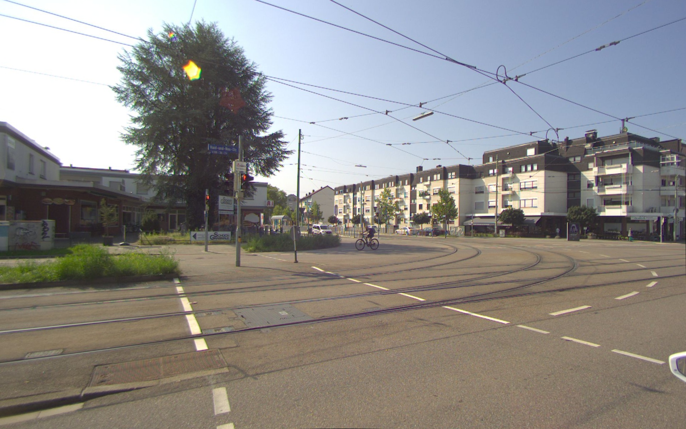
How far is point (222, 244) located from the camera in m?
22.3

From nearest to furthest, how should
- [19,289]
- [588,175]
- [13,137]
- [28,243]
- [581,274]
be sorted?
[19,289] → [581,274] → [28,243] → [13,137] → [588,175]

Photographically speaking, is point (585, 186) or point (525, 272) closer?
point (525, 272)

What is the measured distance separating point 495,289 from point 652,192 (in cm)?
5874

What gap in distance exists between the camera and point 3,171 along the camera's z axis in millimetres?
21017

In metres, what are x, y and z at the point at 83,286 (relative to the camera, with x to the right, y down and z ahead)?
(-6.25, 1.58, 8.38)

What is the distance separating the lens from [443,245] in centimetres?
2557

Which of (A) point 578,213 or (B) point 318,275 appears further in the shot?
(A) point 578,213

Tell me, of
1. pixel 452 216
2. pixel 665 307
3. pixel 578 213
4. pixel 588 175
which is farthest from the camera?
pixel 452 216

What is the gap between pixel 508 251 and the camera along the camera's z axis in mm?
19989

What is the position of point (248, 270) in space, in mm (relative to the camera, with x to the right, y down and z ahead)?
(-3008, 1574, 10872)

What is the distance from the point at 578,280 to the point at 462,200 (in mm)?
57682

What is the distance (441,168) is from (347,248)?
5009 centimetres

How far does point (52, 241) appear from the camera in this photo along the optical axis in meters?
21.0

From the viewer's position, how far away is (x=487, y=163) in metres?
62.5

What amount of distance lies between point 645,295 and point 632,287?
1.09 m

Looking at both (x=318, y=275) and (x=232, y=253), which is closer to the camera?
(x=318, y=275)

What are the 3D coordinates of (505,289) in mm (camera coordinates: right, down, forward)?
(3878, 1676, 8545)

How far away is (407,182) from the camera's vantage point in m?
77.2

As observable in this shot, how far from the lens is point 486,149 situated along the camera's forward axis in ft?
220

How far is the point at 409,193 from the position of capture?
7679 cm

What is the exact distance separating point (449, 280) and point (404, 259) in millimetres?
5322

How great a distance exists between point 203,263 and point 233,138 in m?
22.6
